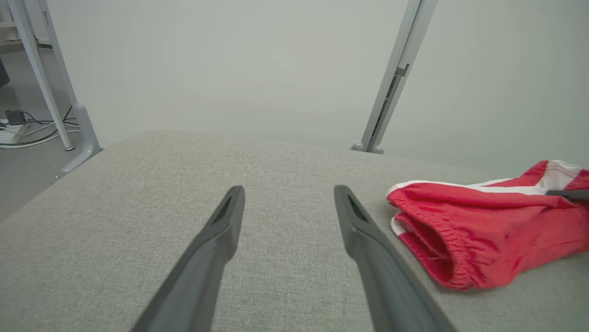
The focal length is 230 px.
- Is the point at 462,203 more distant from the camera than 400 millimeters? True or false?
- false
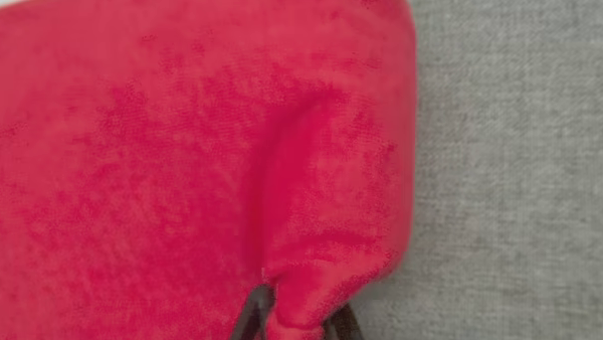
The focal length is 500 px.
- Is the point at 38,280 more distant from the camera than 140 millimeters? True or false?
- false
